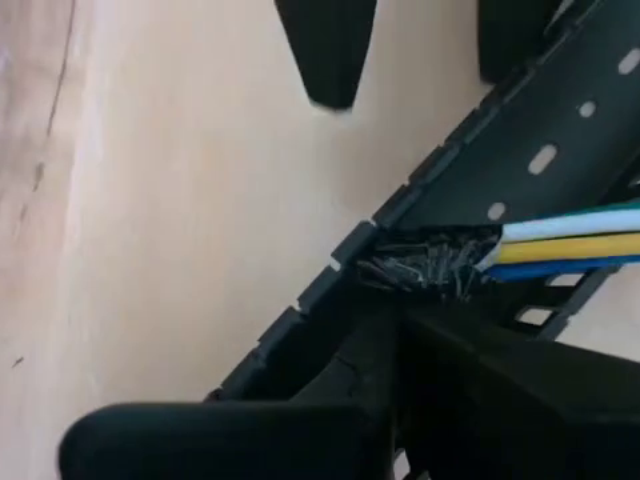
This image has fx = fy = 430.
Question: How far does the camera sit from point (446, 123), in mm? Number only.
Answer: 154

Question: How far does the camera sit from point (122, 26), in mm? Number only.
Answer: 175

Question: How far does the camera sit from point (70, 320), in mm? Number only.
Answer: 158

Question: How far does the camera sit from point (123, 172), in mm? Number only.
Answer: 165

